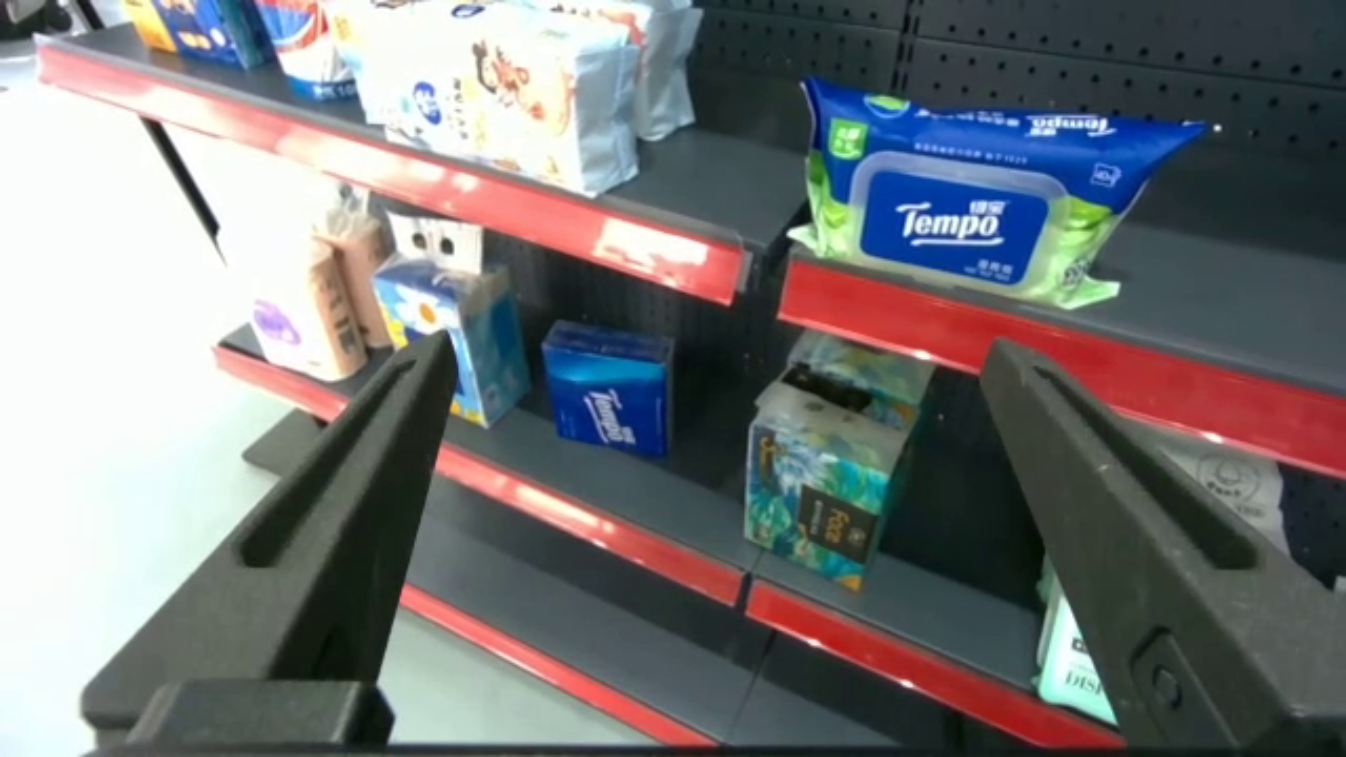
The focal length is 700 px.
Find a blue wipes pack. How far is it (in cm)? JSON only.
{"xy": [989, 190], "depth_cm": 38.3}
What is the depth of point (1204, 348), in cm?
38.2
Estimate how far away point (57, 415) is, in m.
1.587
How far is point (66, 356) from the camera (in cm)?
164.4
